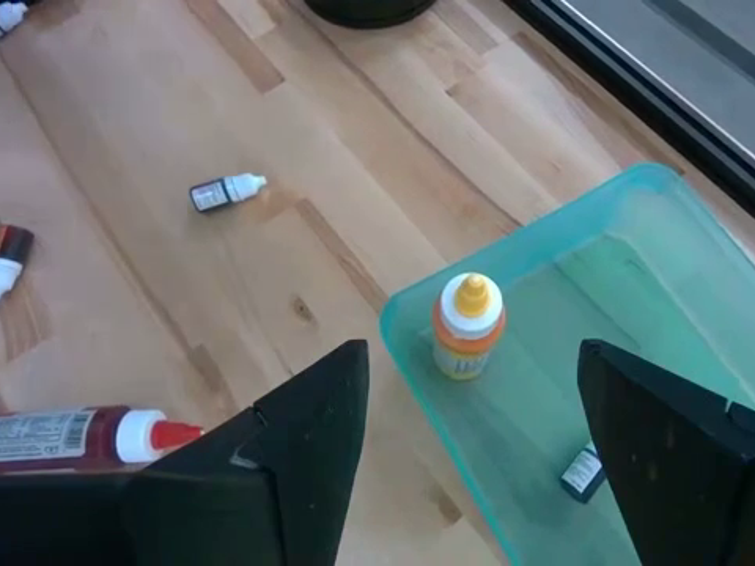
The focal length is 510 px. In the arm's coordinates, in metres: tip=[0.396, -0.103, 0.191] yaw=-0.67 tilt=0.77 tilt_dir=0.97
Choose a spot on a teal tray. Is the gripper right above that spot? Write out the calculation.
Teal tray: pixel (625, 272)
Spot straight below the gripper: (477, 453)
Error right in the image ≈ 0.100 m
Error up in the image ≈ 0.114 m
Image right, in the arm's axes = (cos(yaw), sin(yaw)) = (cos(-0.67), sin(-0.67)) = (0.784, -0.621)
Image up, in the arm's axes = (-sin(yaw), cos(yaw)) = (0.621, 0.784)
Move = error right * image right + error up * image up = 0.100 * (0.784, -0.621) + 0.114 * (0.621, 0.784) = (0.149, 0.027) m
Target = tip + move = (0.396, -0.103) + (0.149, 0.027) = (0.545, -0.076) m
Distance to move = sqrt(0.149^2 + 0.027^2) = 0.151 m
Lined up (within 0.02 m)? 0.151 >= 0.02, so no
